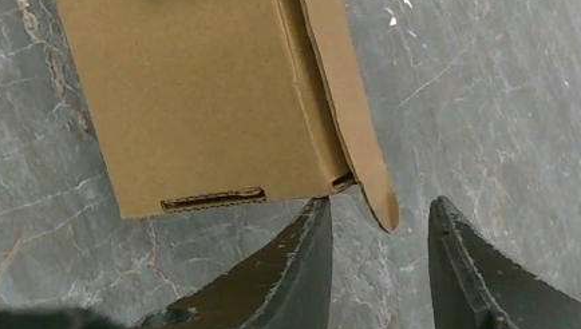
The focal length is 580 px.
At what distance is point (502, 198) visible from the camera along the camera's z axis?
375 millimetres

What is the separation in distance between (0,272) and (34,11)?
3.28 inches

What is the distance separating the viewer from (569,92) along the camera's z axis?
0.493 metres

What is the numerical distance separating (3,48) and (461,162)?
0.822 ft

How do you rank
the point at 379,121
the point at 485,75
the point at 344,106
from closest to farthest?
the point at 344,106 < the point at 379,121 < the point at 485,75

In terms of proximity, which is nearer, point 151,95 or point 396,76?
point 151,95

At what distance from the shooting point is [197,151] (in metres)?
0.160

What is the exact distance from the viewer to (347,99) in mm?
141

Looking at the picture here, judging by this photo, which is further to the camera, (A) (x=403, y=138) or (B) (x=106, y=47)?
(A) (x=403, y=138)

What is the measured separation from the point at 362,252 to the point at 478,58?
19.0 cm

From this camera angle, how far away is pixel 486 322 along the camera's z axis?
0.239 feet

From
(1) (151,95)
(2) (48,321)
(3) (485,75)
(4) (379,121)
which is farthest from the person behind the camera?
(3) (485,75)

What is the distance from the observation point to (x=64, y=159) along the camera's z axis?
19.8 centimetres

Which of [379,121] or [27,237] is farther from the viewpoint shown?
[379,121]

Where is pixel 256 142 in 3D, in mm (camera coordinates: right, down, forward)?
(-8, -6, 148)

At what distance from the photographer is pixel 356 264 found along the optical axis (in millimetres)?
274

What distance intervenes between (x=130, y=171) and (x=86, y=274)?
4.1 centimetres

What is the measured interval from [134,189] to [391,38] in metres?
0.197

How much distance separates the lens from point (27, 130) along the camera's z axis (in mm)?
193

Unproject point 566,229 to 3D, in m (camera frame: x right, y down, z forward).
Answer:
(0.218, 0.052, 0.431)

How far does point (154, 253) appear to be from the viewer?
0.692 ft

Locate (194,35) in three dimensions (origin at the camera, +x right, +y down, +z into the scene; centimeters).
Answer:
(-2.3, -3.3, 15.1)

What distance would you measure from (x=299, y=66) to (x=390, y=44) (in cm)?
20.2
